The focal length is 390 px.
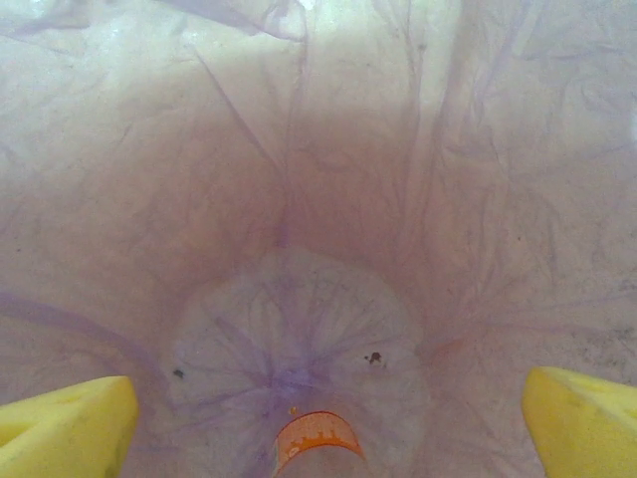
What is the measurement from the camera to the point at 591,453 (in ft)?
0.233

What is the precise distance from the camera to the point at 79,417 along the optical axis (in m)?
0.075

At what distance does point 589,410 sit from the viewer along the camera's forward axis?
0.071 meters

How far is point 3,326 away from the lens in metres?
0.161

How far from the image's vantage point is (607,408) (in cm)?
6.9

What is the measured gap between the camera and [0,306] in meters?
0.164

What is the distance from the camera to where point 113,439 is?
0.086 metres

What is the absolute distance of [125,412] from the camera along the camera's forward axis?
0.091 meters
